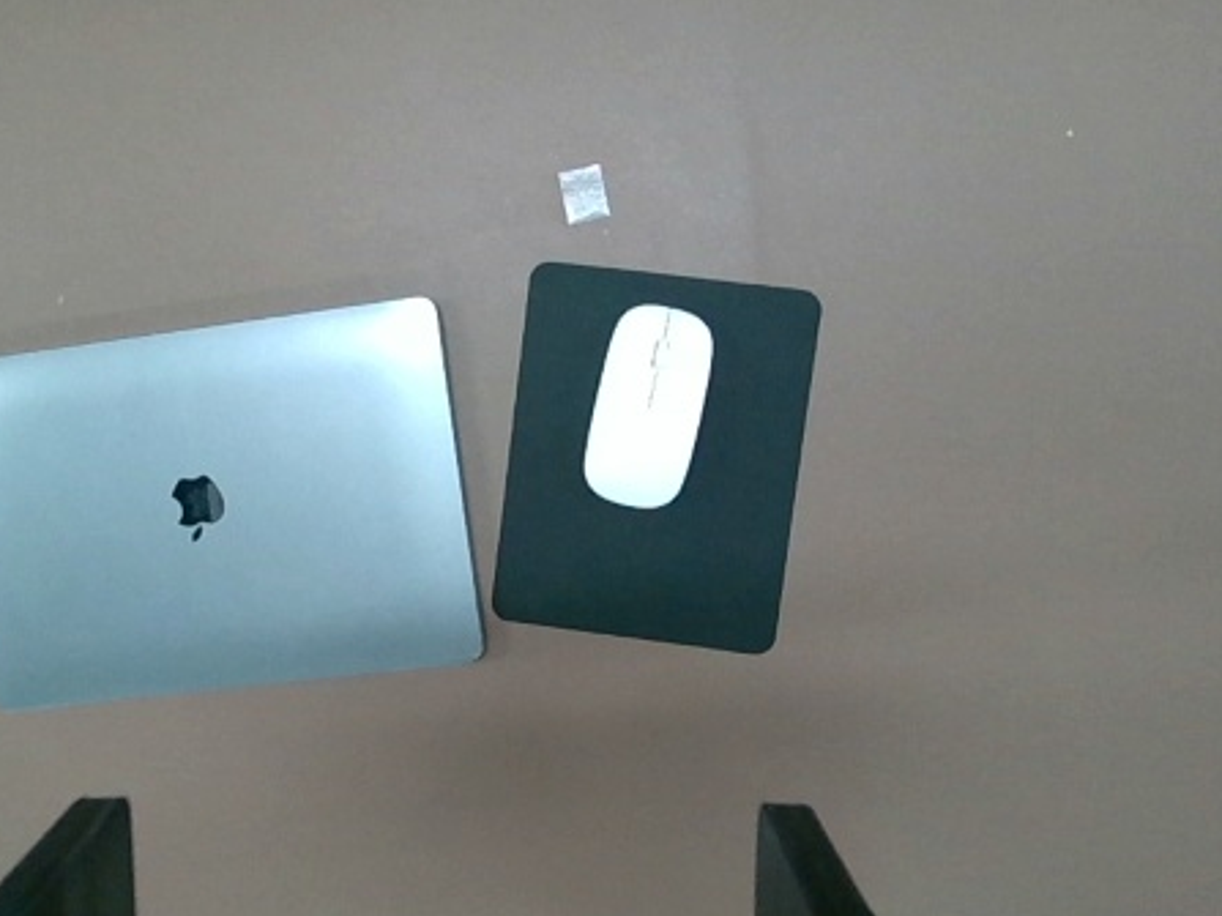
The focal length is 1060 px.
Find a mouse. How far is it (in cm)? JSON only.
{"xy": [649, 406], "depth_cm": 59.3}
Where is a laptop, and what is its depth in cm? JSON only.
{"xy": [211, 499], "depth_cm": 60.4}
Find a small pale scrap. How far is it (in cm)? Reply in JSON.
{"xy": [586, 187], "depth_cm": 58.7}
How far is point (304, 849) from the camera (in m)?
0.637
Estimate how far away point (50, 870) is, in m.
0.128
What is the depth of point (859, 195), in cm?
57.4
